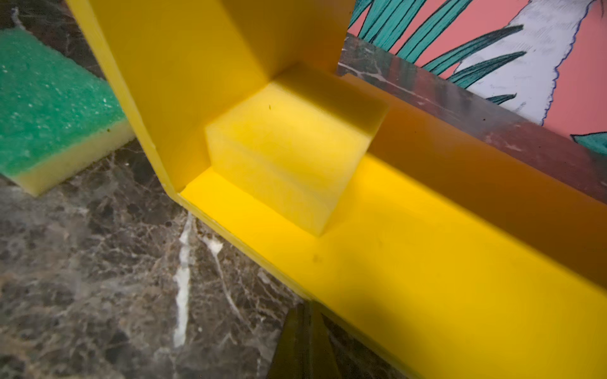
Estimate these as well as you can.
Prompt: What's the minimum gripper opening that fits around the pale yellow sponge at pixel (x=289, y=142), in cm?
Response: 7.0 centimeters

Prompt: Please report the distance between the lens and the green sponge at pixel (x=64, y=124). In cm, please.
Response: 11.3 centimeters

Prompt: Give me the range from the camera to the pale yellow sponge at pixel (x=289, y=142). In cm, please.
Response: 10.5 centimeters

